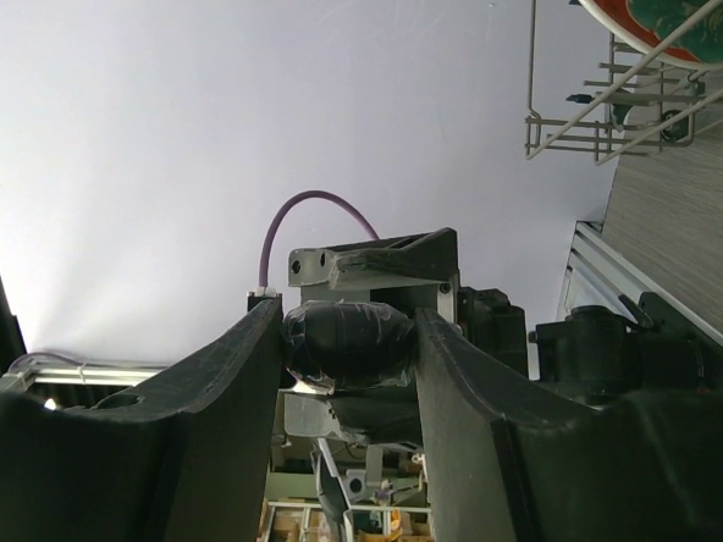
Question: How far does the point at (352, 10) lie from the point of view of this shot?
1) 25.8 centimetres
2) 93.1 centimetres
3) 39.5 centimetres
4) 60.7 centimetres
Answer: 4

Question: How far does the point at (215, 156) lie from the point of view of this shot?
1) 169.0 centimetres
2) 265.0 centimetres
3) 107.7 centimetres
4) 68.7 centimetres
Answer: 4

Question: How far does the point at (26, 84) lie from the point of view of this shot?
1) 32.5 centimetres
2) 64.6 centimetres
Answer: 2

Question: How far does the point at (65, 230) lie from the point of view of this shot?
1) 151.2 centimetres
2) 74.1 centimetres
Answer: 2

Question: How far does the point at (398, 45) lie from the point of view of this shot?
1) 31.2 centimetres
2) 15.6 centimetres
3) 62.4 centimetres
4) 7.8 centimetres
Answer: 3

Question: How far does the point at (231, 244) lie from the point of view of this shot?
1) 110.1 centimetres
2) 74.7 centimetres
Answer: 2

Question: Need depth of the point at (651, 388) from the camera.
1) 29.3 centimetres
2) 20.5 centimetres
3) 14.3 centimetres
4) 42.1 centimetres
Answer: 4

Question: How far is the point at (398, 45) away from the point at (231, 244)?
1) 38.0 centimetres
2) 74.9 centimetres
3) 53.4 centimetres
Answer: 1

